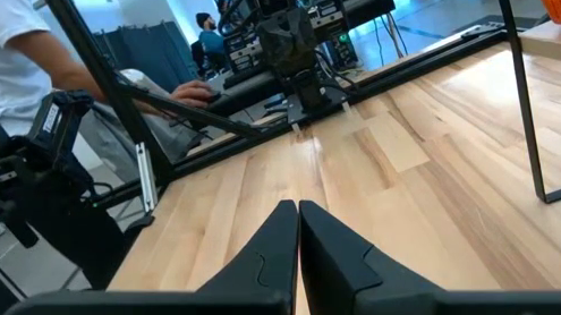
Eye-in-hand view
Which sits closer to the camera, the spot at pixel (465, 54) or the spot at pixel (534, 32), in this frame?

The spot at pixel (534, 32).

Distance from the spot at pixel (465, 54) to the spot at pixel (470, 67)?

3.2in.

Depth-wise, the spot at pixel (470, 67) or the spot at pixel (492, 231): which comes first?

The spot at pixel (492, 231).

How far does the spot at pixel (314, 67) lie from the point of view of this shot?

28.6in.

